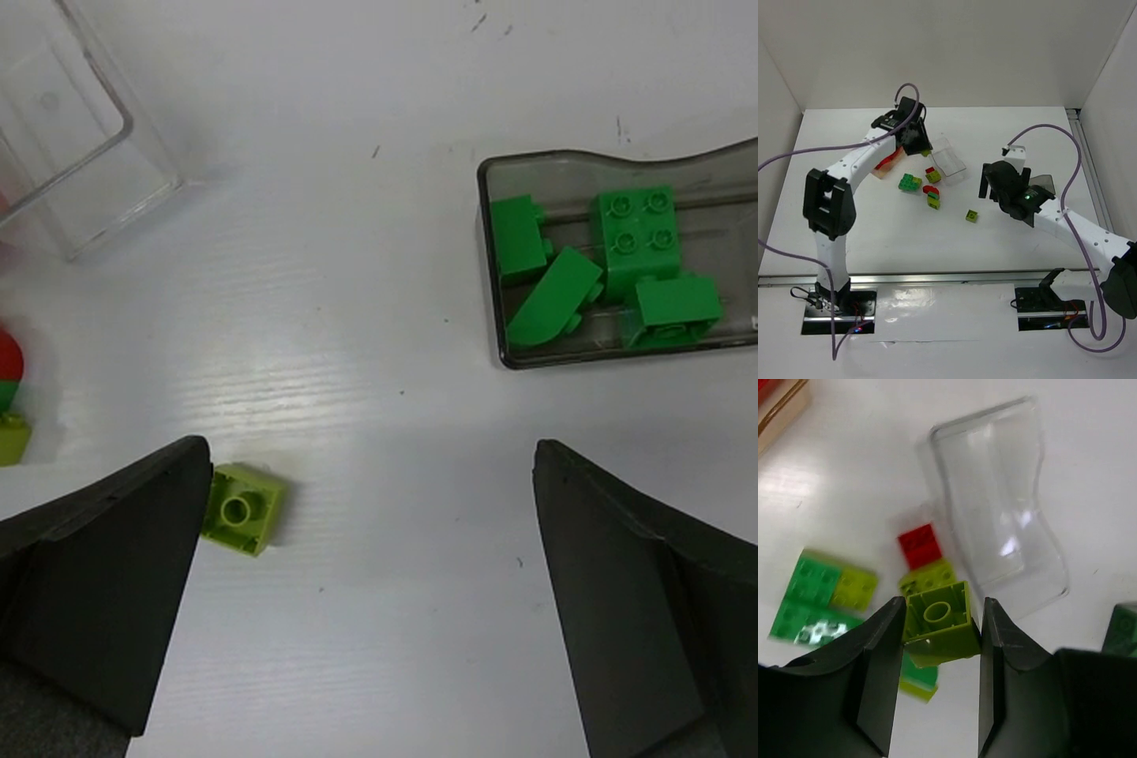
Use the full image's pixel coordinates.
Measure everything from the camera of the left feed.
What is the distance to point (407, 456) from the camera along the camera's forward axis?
29.2 cm

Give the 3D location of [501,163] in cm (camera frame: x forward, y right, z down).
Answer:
(22.9, 4.6, -8.1)

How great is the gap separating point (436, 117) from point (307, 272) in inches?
3.85

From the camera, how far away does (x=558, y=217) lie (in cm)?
28.7

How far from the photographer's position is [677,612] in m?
0.074

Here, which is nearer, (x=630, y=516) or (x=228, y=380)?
(x=630, y=516)

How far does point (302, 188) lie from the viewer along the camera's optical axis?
301 mm

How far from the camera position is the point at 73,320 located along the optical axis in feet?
1.009

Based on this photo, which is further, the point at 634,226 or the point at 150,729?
the point at 150,729

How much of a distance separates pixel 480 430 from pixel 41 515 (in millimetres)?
217

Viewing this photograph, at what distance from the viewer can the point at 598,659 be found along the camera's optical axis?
4.05 inches

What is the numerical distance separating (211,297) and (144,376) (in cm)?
5.0

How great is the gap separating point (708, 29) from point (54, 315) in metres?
0.346

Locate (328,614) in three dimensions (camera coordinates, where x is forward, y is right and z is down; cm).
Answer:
(29.2, -2.3, 11.1)

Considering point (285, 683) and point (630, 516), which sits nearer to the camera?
point (630, 516)

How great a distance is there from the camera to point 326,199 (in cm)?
30.0

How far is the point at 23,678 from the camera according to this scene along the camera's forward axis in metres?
0.077
